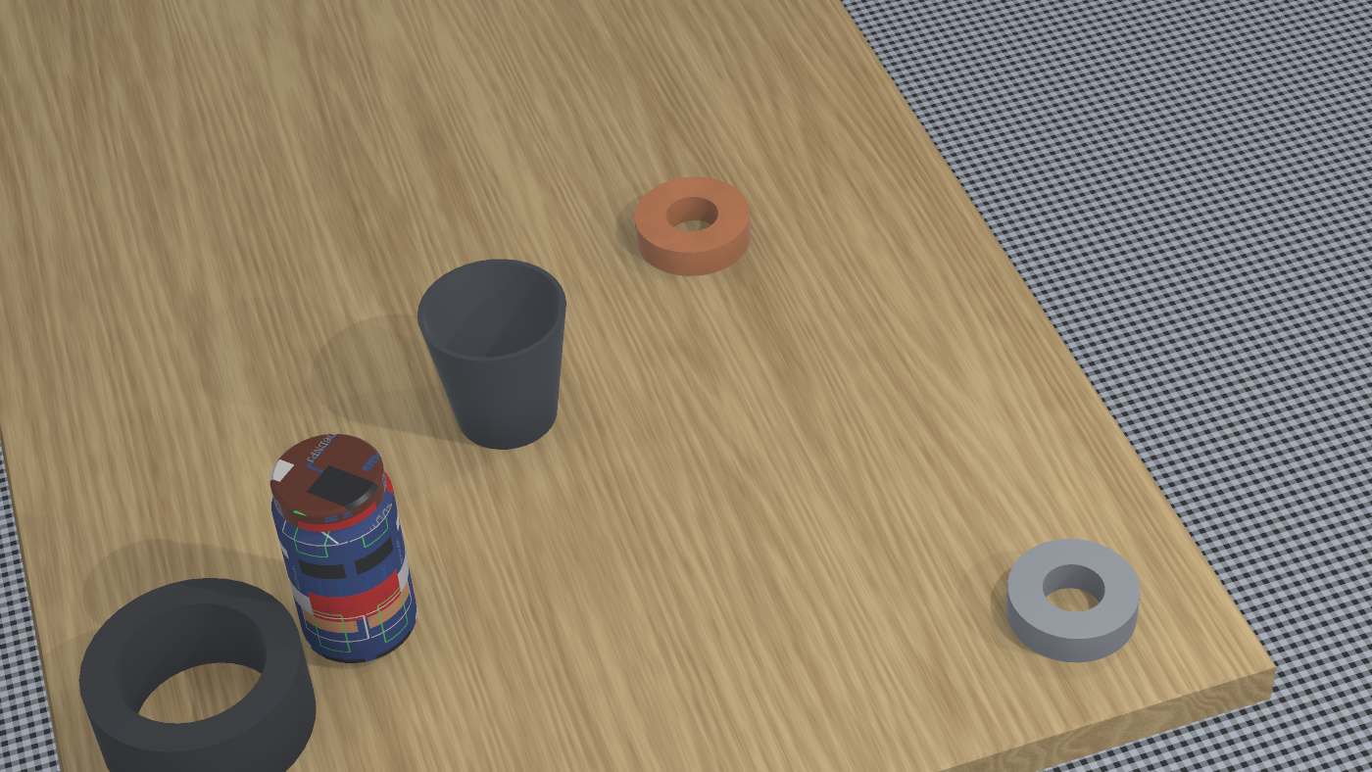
the jar near (343, 548) vs the point at (425, 91) closest: the jar near (343, 548)
nearer item, the point at (30, 671) vs the cup near (496, 326): the cup near (496, 326)
farther target (the point at (140, 628), the point at (422, 152)): the point at (422, 152)
